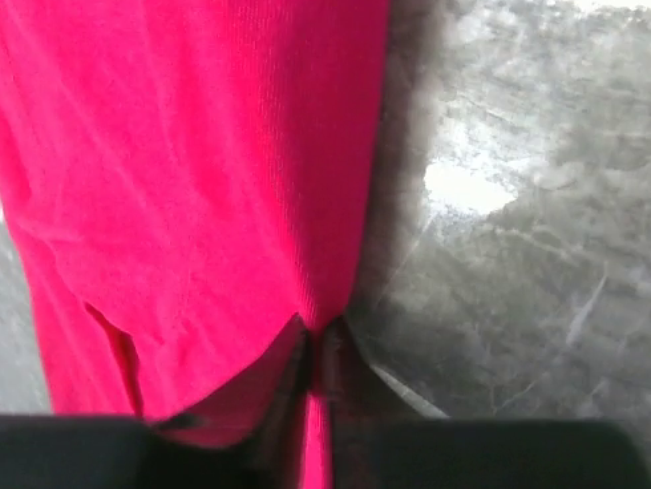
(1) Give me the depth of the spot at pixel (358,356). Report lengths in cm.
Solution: In camera coordinates, the spot at pixel (358,356) has a depth of 10.6 cm.
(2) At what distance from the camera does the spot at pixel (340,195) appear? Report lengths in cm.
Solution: The spot at pixel (340,195) has a depth from the camera of 12.2 cm.
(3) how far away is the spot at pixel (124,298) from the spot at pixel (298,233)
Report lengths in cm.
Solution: distance from the spot at pixel (298,233) to the spot at pixel (124,298) is roughly 12.3 cm
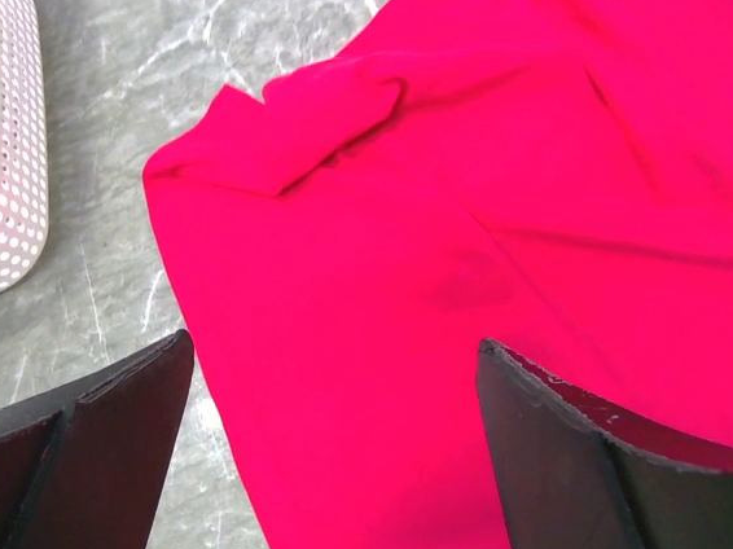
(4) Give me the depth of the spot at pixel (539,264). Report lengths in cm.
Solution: In camera coordinates, the spot at pixel (539,264) has a depth of 34.7 cm.
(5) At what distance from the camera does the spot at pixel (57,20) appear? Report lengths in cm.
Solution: The spot at pixel (57,20) has a depth from the camera of 45.9 cm.
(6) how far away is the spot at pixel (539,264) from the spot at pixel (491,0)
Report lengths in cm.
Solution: distance from the spot at pixel (491,0) to the spot at pixel (539,264) is roughly 22.7 cm
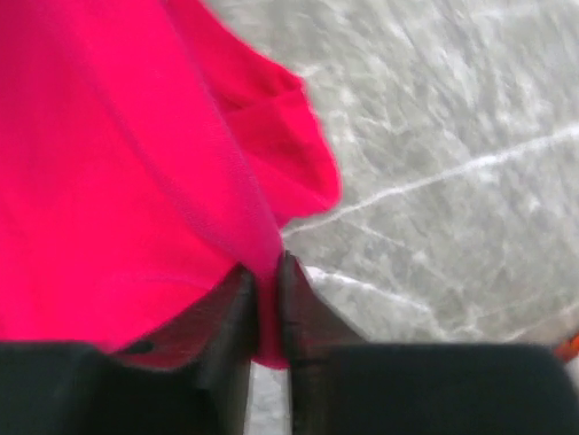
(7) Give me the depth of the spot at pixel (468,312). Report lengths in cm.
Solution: In camera coordinates, the spot at pixel (468,312) has a depth of 27.5 cm.
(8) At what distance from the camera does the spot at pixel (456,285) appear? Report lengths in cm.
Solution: The spot at pixel (456,285) has a depth from the camera of 26.9 cm.
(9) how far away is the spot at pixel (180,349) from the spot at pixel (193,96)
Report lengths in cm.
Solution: distance from the spot at pixel (193,96) to the spot at pixel (180,349) is roughly 13.9 cm
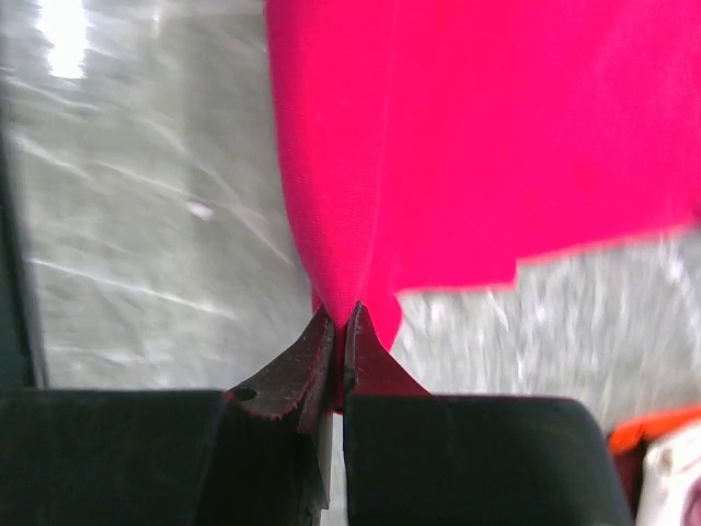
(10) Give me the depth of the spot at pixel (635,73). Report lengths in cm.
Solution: In camera coordinates, the spot at pixel (635,73) has a depth of 26.3 cm.
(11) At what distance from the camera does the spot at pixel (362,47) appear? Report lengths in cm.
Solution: The spot at pixel (362,47) has a depth from the camera of 18.6 cm.
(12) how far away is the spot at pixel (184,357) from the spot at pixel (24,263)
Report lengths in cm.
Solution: distance from the spot at pixel (24,263) to the spot at pixel (184,357) is roughly 8.1 cm
